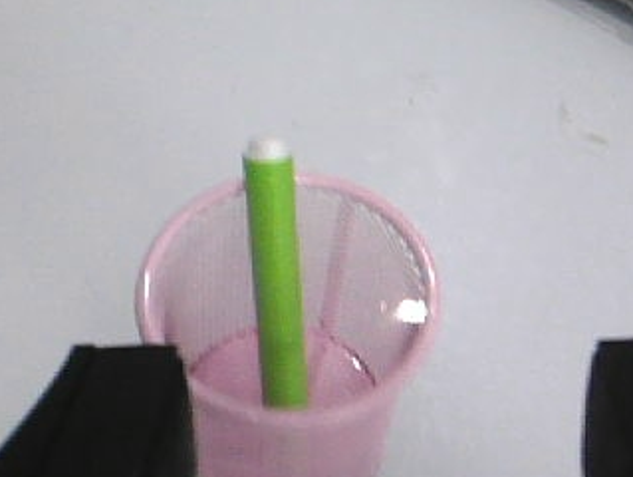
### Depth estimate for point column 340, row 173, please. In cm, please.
44.6 centimeters

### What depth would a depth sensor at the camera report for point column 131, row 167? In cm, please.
44.0 centimeters

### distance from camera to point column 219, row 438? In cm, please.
29.5 centimeters

